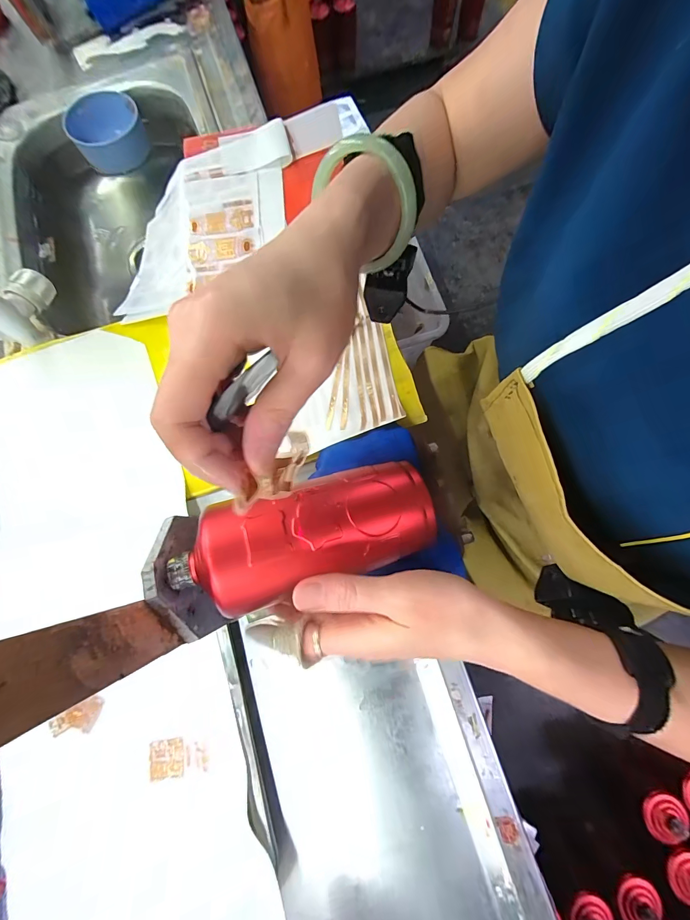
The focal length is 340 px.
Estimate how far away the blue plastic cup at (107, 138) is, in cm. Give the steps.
Edges: (83, 96), (140, 167)
Physical span ≈ 14.6 cm
Span in pixels = √((140 − 83)² + (167 − 96)²) = 91 px
Depth = focal length × physical span / span in pixels = 340 × 14.6 / 91 = 54.5 cm
